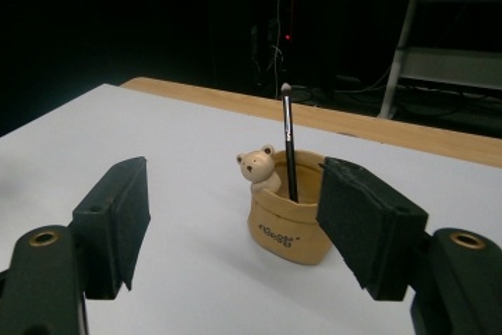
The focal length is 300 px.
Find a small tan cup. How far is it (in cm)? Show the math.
Location: (286, 232)
Edges: (281, 151), (292, 259)
Size in pixels = √((292 − 281)² + (259 − 151)²) = 109 px
Real size ≈ 9.7 cm
Distance = focal length × real size ÷ size in pixels = 300 × 9.7 ÷ 109 = 26.7 cm
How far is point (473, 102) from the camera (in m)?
1.641
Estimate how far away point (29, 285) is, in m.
0.053
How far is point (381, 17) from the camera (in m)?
1.551
